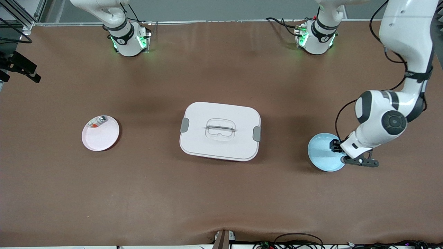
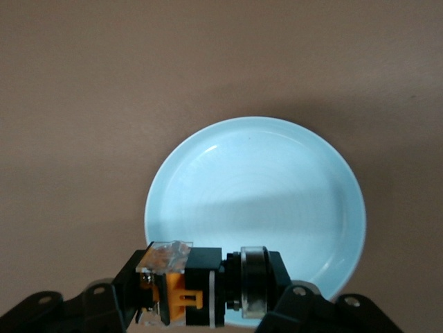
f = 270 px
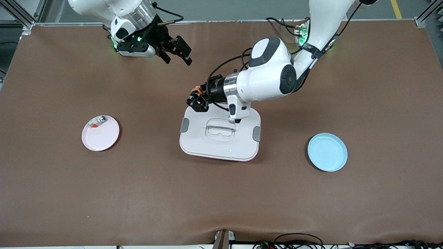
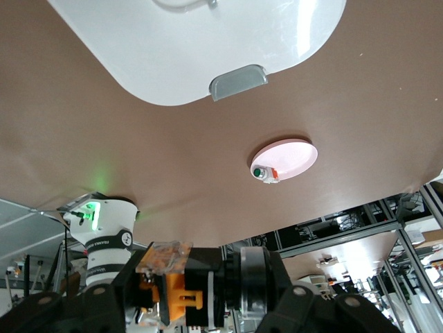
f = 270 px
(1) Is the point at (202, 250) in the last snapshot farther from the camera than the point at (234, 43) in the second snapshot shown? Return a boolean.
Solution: False
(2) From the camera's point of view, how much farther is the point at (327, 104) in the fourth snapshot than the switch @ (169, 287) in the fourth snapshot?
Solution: ~46.4 cm
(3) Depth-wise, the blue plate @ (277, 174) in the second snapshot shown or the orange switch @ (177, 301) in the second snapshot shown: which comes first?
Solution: The orange switch
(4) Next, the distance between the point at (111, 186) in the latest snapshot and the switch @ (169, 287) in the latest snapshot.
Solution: ~66.7 cm
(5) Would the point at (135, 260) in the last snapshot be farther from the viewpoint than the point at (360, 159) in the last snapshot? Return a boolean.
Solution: False
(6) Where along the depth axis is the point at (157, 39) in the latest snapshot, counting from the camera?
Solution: ~24.0 cm
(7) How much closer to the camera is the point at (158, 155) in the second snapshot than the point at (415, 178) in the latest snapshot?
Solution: 79.3 cm
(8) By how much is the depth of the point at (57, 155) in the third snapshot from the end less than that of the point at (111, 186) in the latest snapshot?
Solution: 47.9 cm
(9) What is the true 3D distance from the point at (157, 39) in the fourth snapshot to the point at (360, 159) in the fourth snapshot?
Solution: ~77.1 cm
